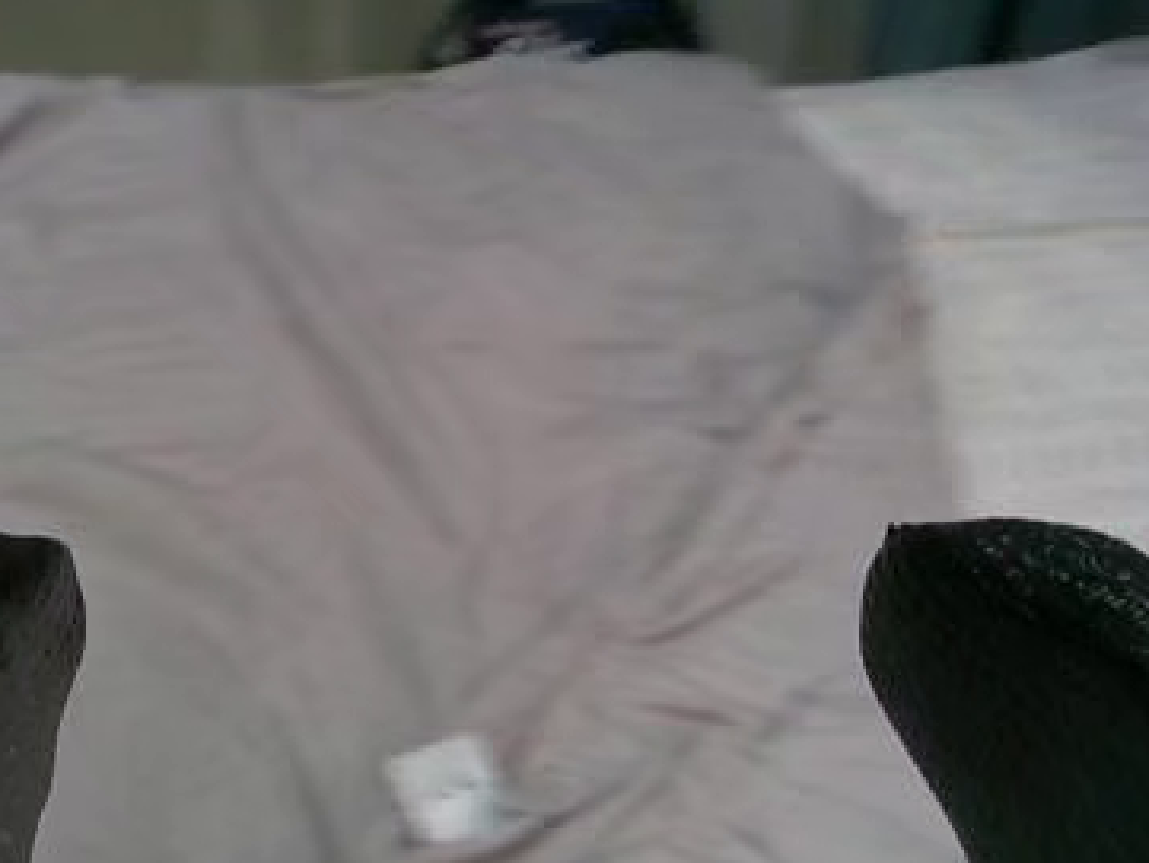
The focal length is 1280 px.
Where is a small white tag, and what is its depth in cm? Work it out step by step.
Pixel: (444, 788)
Edges: (433, 747), (463, 838)
Size in the image = √((463 − 433)² + (838 − 747)²) = 96 px
Actual size ≈ 3.2 cm
Depth = focal length × actual size / size in the image = 1280 × 3.2 / 96 = 42.7 cm
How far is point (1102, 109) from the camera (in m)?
1.008
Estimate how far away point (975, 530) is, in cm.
9.1
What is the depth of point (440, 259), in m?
0.807
